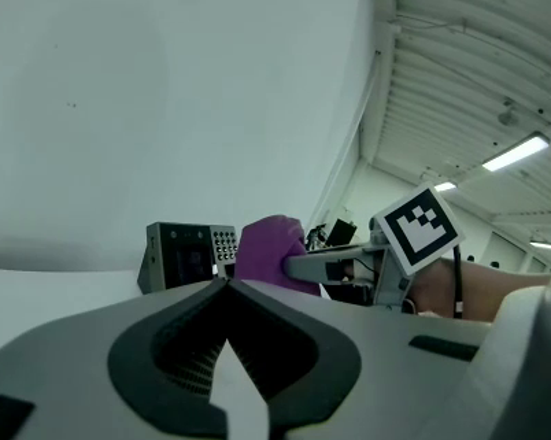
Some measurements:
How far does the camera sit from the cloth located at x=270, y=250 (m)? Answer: ~0.269 m
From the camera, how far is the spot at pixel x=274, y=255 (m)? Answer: ~0.270 m
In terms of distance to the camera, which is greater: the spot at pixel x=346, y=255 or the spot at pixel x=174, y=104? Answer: the spot at pixel x=174, y=104
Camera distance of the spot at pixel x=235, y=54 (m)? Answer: ~0.326 m
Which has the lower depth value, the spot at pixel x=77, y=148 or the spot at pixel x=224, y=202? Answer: the spot at pixel x=77, y=148
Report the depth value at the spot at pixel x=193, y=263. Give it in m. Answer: ~0.265 m
